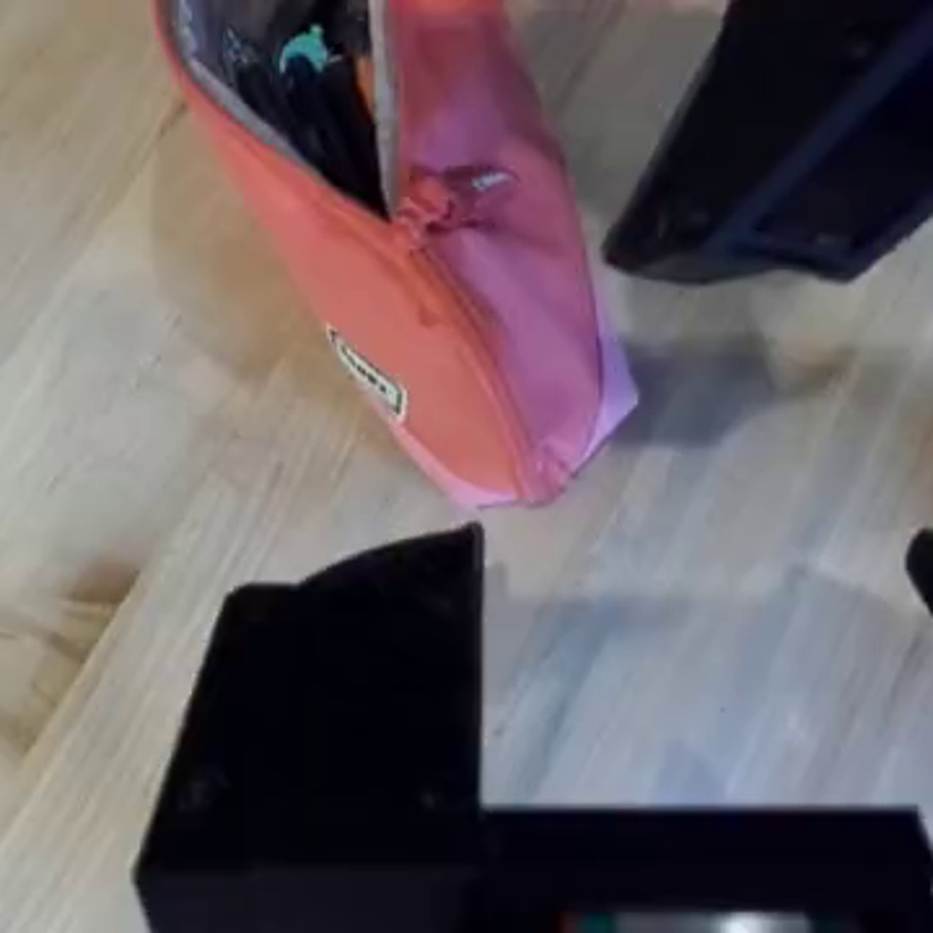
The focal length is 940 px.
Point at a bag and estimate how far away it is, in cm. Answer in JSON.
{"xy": [436, 263], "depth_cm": 26.3}
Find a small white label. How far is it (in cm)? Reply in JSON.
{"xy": [384, 390], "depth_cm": 31.1}
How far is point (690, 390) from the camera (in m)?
0.34
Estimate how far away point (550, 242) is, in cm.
30.3
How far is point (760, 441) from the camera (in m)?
0.34
